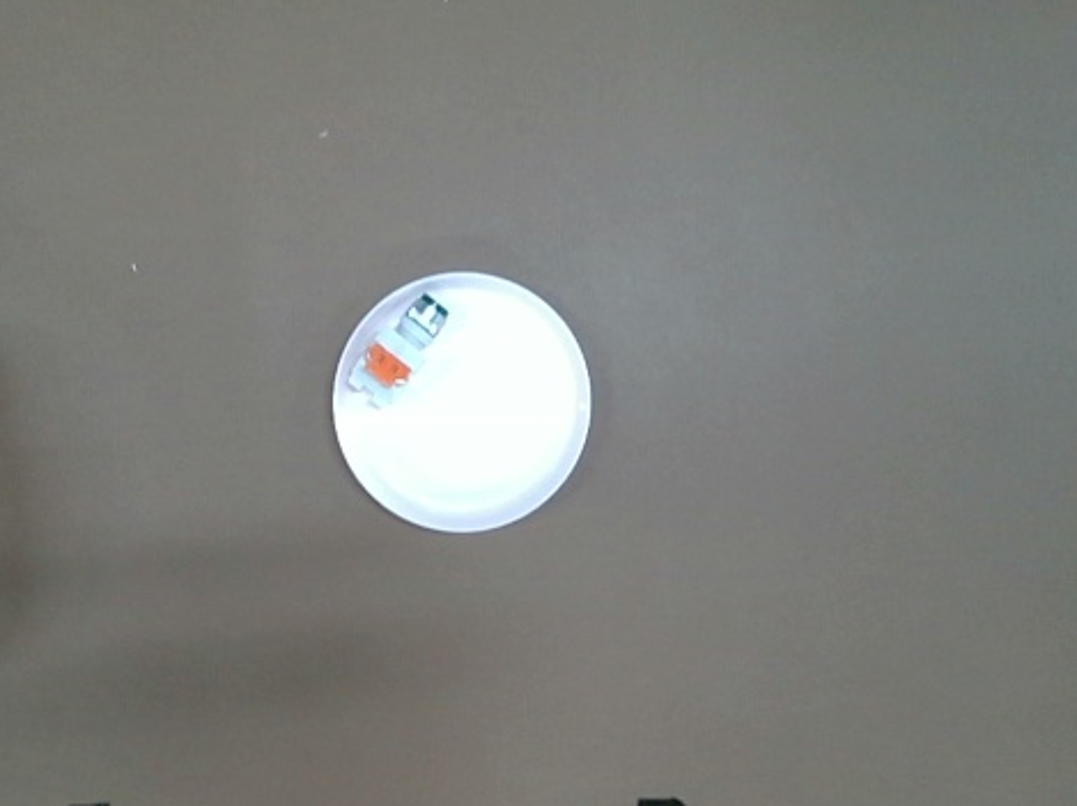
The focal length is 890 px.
- Quick one: is the white plate located at (478, 439) under 10 cm wide?
= No.
